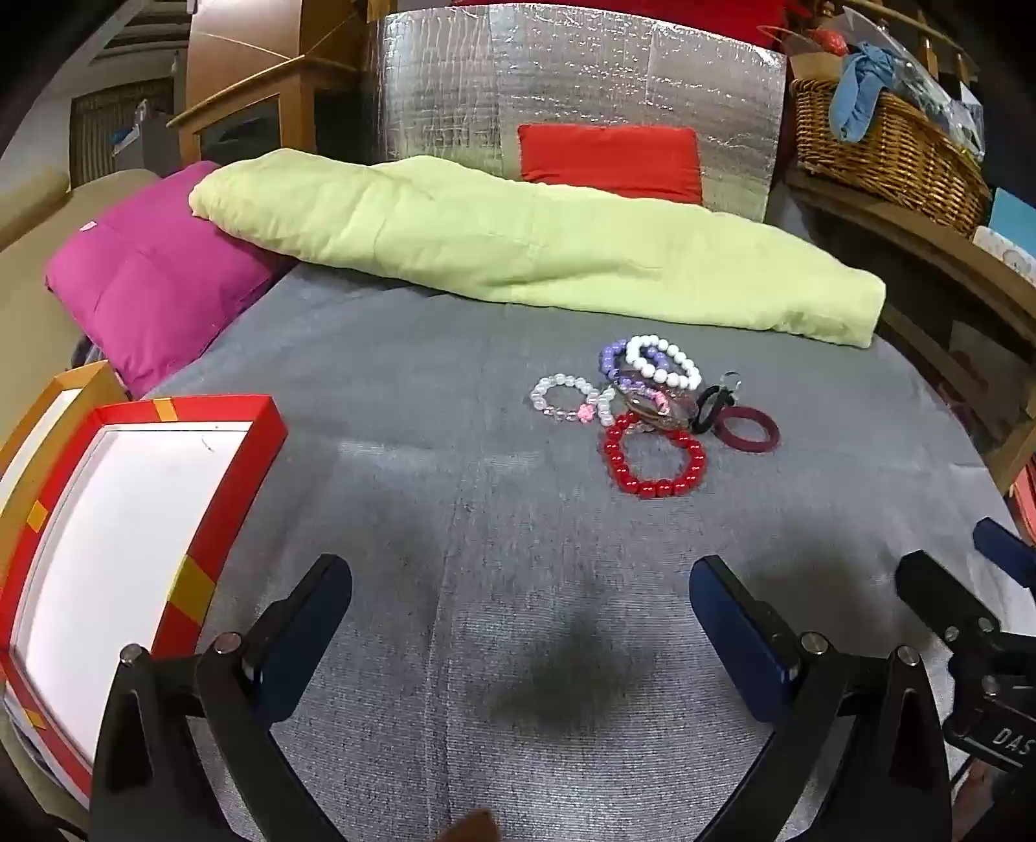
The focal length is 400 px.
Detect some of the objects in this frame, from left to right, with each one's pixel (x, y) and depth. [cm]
- light green blanket: [434, 223], 33.5 cm
- white bead bracelet: [598, 403], 26.0 cm
- red pillow: [627, 161], 67.2 cm
- white bead bracelet: [691, 378], 27.7 cm
- red bead bracelet: [693, 473], 20.8 cm
- black hair tie: [702, 422], 25.0 cm
- maroon hair tie: [719, 429], 23.7 cm

